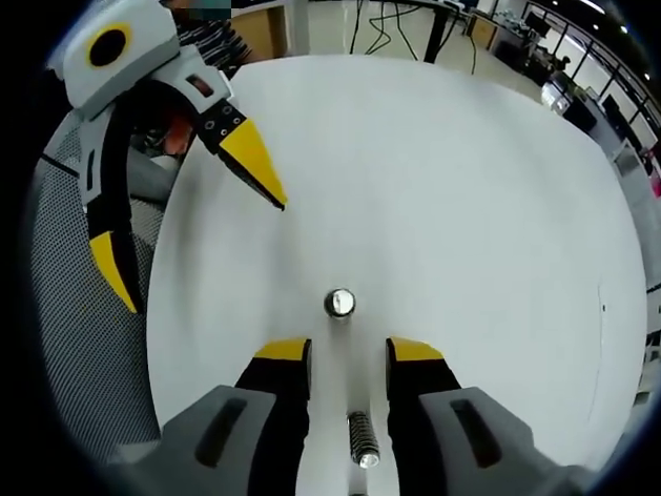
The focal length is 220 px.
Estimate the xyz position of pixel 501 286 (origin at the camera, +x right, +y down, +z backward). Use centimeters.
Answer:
(15.1, 3.5, -15.2)

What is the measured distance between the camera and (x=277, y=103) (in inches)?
9.46

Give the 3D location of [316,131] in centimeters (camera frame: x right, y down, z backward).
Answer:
(-1.6, -12.4, -21.6)

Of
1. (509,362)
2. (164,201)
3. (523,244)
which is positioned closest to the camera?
(509,362)

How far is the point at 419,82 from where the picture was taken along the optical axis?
256 mm

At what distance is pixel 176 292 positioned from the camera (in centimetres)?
16.2

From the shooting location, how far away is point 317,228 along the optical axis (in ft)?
0.579

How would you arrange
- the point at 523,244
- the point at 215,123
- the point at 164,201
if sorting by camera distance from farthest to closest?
the point at 164,201
the point at 523,244
the point at 215,123

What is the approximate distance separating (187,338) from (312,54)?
469mm

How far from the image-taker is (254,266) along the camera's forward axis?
0.551 feet

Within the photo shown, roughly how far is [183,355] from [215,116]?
0.594 ft

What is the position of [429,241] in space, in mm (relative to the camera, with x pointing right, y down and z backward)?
(80, -5, -169)

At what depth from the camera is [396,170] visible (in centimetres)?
19.4

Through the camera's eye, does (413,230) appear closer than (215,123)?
No

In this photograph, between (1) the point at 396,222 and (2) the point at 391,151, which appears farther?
(2) the point at 391,151

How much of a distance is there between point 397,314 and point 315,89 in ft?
0.950

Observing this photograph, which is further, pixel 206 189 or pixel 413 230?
pixel 206 189

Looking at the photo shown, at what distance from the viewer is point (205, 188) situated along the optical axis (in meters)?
0.198

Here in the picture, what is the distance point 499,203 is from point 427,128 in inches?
4.68

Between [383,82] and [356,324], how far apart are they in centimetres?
31.8

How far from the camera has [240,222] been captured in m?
0.182

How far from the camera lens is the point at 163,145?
4.38 inches

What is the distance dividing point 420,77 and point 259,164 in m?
0.340
